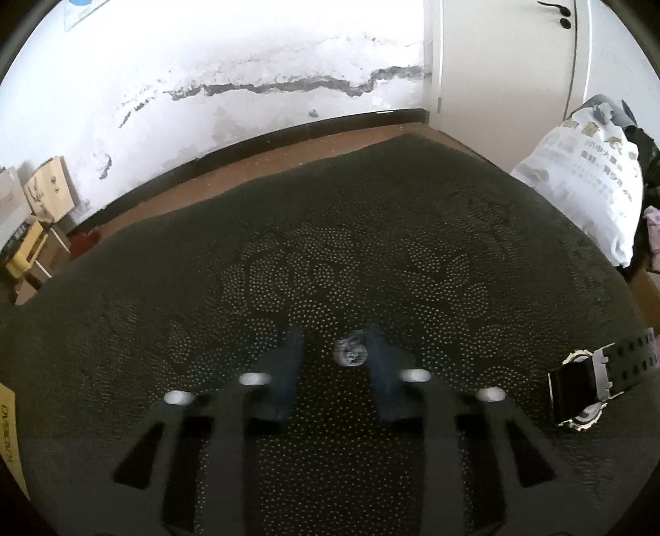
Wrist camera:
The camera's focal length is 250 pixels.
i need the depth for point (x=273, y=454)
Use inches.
3.6 inches
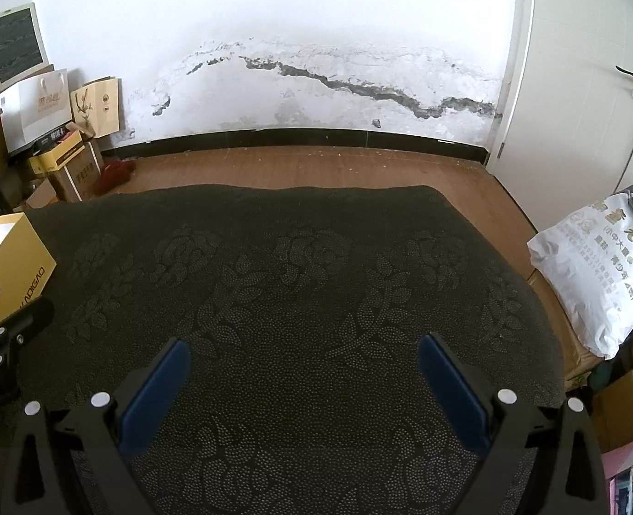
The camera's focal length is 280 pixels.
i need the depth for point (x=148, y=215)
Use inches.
14.9 inches
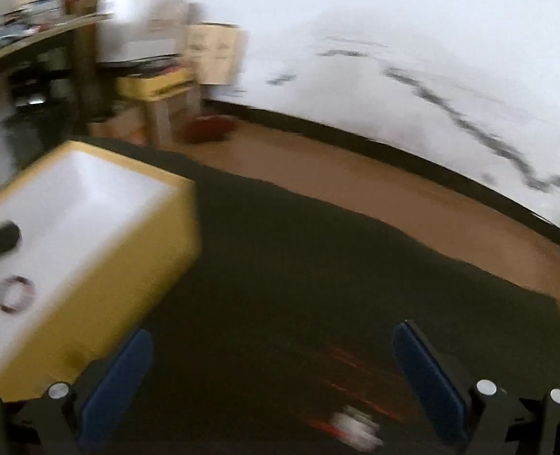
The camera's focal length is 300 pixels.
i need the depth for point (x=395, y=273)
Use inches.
14.7 inches
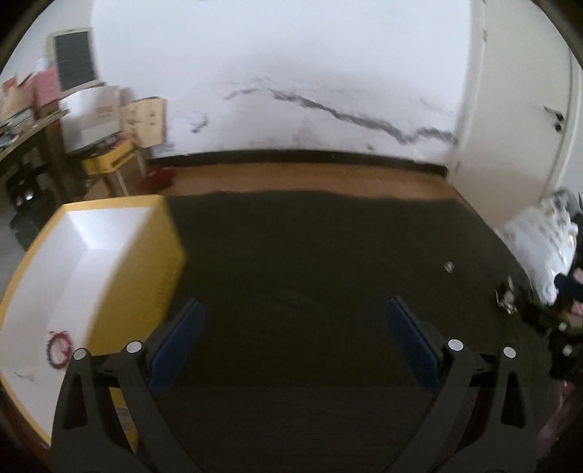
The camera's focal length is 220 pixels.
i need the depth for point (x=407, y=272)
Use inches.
11.7 inches
